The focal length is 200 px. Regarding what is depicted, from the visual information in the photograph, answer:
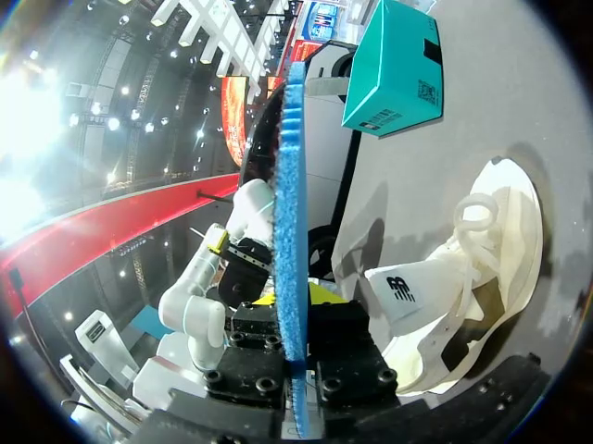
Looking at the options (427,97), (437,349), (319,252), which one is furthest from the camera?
(319,252)

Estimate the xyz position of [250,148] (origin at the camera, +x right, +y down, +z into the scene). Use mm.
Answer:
(-677, -876, 2513)

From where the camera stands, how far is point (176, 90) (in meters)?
3.711

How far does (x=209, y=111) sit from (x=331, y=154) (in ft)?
14.458

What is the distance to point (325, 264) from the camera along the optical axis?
8.977 feet

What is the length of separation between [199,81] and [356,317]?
6398 millimetres

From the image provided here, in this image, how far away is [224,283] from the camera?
10.43 inches

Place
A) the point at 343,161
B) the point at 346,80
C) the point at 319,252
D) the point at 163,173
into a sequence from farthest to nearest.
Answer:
1. the point at 163,173
2. the point at 319,252
3. the point at 343,161
4. the point at 346,80

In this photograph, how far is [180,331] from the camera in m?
0.392

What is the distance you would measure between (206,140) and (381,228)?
18.992ft

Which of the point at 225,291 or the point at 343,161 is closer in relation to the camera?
the point at 225,291

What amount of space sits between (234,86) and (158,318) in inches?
214.91

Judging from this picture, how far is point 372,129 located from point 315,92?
37.7 cm

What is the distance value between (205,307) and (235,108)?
204.49 inches

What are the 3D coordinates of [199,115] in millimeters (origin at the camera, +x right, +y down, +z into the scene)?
(-2943, -2857, 4683)

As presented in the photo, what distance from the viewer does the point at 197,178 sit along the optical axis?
5.202m

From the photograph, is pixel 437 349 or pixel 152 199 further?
pixel 152 199

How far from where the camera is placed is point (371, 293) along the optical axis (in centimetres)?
45.8

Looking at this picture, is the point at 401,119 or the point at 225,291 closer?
the point at 225,291

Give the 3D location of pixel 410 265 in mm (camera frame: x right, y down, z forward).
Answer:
(82, 40, 127)

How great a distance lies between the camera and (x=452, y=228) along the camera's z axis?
0.228 meters

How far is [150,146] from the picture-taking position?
3.636m

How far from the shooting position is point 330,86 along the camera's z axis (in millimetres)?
673
